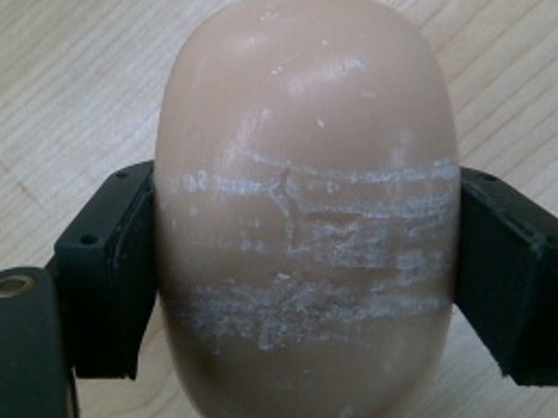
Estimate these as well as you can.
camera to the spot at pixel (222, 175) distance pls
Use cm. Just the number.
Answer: 7
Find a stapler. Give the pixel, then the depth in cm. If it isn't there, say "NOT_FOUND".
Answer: NOT_FOUND
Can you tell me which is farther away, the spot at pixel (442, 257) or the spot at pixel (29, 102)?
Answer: spot at pixel (29, 102)
